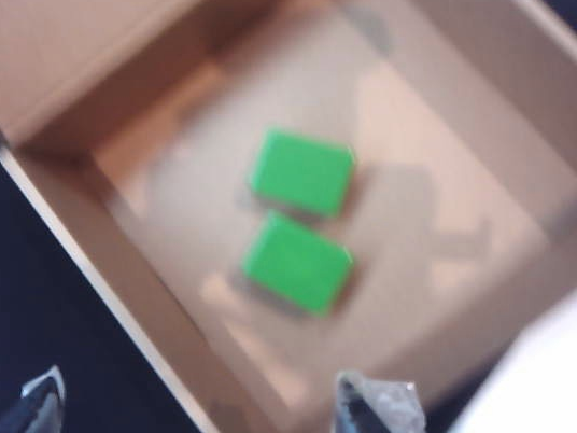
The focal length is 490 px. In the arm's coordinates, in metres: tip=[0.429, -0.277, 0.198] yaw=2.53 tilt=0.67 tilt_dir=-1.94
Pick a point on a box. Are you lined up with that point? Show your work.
Box: pixel (131, 70)
Spot straight below the gripper: (279, 321)
Error right in the image ≈ -0.059 m
Error up in the image ≈ 0.109 m
Image right, in the arm's axes = (cos(yaw), sin(yaw)) = (cos(2.53), sin(2.53)) = (-0.819, 0.574)
Image up, in the arm's axes = (-sin(yaw), cos(yaw)) = (-0.574, -0.819)
Move = error right × image right + error up × image up = -0.059 × (-0.819, 0.574) + 0.109 × (-0.574, -0.819) = (-0.014, -0.123) m
Target = tip + move = (0.429, -0.277) + (-0.014, -0.123) = (0.415, -0.400) m
Distance to move = √((-0.014)² + (-0.123)²) = 0.124 m
Lined up (within 0.02 m)? 0.124 ≥ 0.02, so no
